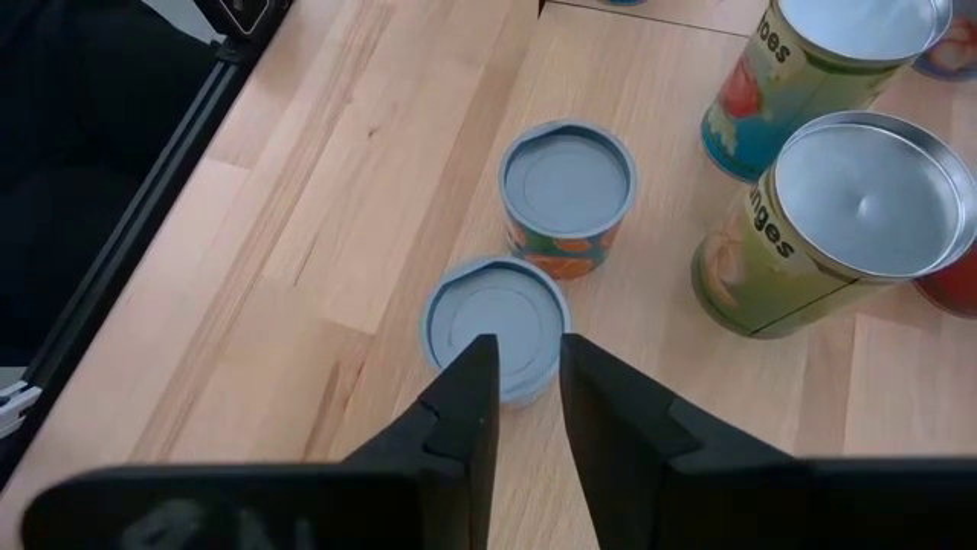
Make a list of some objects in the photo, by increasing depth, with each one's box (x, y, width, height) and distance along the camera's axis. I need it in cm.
- small can with grey lid: [692, 112, 285, 226], 18.3 cm
- small can with grey lid: [701, 0, 252, 182], 21.0 cm
- small can with grey lid: [420, 257, 151, 149], 22.5 cm
- small can with grey lid: [499, 121, 138, 159], 24.2 cm
- red can: [916, 246, 61, 72], 28.6 cm

